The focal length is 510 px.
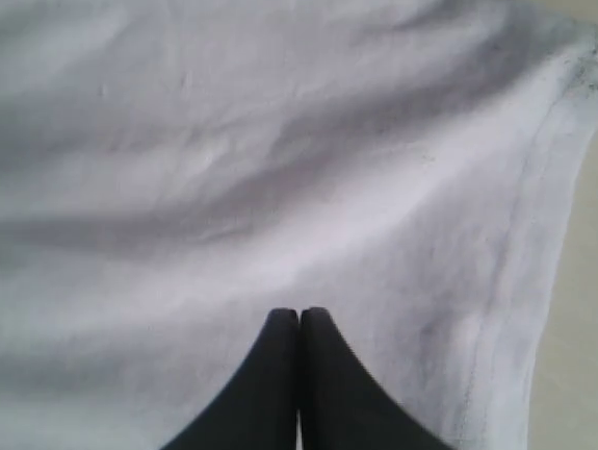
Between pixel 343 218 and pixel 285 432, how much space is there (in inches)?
5.40

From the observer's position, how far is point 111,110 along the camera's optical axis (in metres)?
0.211

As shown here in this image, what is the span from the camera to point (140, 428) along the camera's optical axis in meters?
0.203

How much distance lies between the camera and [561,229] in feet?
0.646

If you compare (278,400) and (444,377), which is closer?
(278,400)

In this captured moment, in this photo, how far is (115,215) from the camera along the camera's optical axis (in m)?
0.209

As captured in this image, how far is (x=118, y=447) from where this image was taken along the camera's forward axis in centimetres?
20.3

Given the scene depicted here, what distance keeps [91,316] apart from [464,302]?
14.6 centimetres

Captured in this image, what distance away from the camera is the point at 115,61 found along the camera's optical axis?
0.212 metres

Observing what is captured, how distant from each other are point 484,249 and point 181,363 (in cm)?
12.5

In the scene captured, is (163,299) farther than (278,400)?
Yes

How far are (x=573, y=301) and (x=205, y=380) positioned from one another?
14.3 cm

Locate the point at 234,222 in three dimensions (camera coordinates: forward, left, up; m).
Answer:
(0.206, 0.026, 0.001)

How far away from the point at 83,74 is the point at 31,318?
10.1 cm

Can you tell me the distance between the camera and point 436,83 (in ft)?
0.668

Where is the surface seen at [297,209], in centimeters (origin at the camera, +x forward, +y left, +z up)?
(20.4, 0.0, 0.6)

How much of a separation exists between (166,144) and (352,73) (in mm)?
81

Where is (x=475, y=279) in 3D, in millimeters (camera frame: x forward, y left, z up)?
(198, -68, -21)

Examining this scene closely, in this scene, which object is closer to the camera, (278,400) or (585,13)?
(278,400)

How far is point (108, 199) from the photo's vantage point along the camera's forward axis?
0.685ft

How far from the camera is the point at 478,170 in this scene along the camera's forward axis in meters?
0.200
